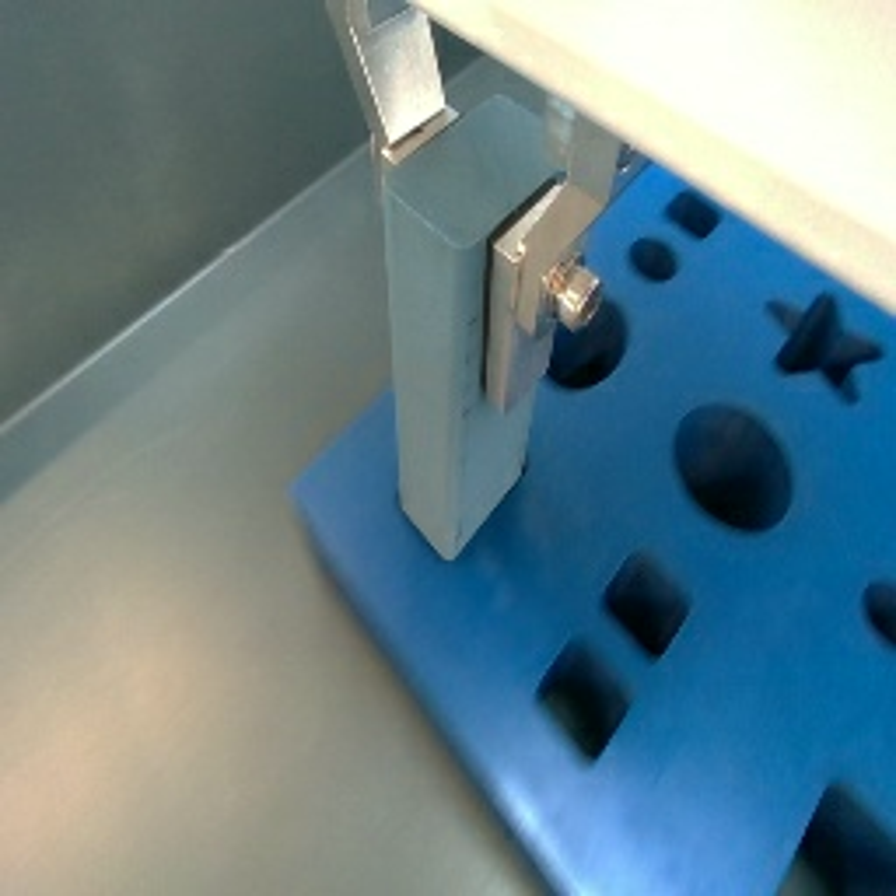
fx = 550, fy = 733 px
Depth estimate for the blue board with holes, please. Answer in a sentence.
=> The range from the camera to the blue board with holes is 17.1cm.
